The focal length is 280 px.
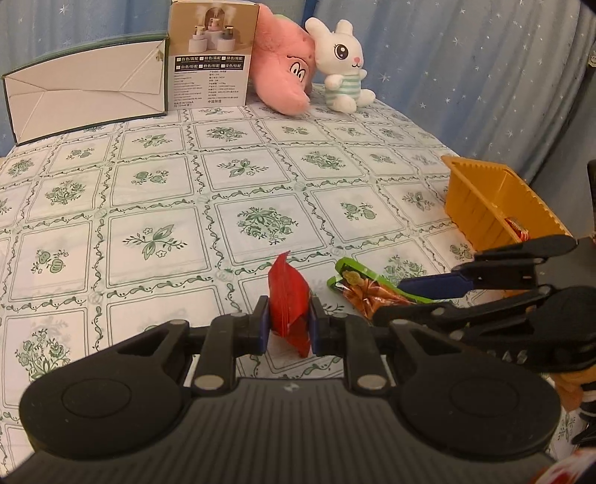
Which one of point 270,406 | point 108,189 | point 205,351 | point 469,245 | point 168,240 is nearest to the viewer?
point 270,406

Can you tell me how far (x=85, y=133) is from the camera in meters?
0.298

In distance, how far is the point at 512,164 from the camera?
34.72 inches

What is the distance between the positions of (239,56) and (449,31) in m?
0.692

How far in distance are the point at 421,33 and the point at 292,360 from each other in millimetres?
885

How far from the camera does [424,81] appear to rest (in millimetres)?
710

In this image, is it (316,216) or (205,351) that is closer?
(205,351)

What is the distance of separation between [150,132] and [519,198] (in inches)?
22.07

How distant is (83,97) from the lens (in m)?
0.276

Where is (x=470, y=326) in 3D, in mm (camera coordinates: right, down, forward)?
(89, 45, 112)

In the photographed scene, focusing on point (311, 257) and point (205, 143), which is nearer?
point (311, 257)

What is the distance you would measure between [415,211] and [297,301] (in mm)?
233

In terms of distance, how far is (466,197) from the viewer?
0.885ft

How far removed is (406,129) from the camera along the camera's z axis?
504mm

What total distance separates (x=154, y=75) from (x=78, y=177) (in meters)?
0.181

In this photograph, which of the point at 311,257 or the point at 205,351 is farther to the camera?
the point at 311,257

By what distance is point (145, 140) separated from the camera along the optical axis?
0.996ft

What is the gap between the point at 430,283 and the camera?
0.575ft

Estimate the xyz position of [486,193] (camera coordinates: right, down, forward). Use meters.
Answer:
(0.303, -0.066, 0.350)

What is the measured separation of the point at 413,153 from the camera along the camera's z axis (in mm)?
417

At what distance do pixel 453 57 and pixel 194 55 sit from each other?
0.774m

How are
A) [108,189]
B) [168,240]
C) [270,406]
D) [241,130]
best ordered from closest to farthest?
[270,406]
[168,240]
[108,189]
[241,130]

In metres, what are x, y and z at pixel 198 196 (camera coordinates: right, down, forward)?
(-0.086, -0.036, 0.250)
